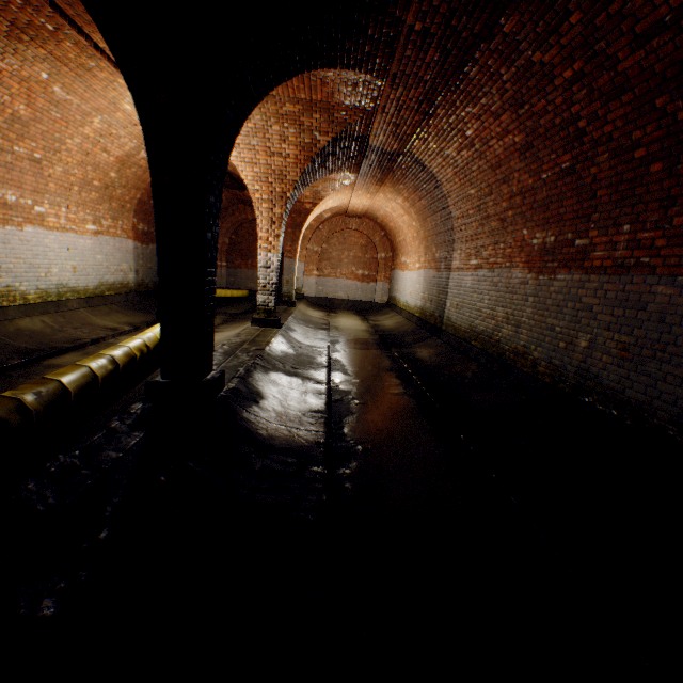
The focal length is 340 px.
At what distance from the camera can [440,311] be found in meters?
9.90

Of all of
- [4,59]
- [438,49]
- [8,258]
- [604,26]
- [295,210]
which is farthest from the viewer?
[295,210]

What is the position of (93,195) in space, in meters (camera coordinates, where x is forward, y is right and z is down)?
(8.70, -6.32, -3.71)

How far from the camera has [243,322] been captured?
1041 cm

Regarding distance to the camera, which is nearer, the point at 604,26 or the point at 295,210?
the point at 604,26

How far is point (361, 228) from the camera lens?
17562 mm

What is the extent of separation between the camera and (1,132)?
5.97 meters

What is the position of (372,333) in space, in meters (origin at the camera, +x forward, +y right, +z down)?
(12.01, 1.11, -0.28)

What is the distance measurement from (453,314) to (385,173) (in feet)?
13.9

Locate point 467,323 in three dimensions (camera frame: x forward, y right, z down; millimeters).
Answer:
(7930, 2936, -409)

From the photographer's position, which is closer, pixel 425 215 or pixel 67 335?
pixel 67 335

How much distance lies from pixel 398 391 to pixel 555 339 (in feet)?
8.47

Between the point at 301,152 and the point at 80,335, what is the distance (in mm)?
6078

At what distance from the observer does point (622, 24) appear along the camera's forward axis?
10.0ft

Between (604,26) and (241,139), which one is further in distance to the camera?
(241,139)

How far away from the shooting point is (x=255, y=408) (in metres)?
4.14

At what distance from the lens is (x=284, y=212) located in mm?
7918

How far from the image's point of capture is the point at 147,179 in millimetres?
10273

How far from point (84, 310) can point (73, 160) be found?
3.42 m

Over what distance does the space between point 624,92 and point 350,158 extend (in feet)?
19.8

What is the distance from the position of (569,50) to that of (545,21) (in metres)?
0.39

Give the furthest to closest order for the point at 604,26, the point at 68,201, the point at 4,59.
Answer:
the point at 68,201 → the point at 4,59 → the point at 604,26

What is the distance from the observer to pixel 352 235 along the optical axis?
707 inches
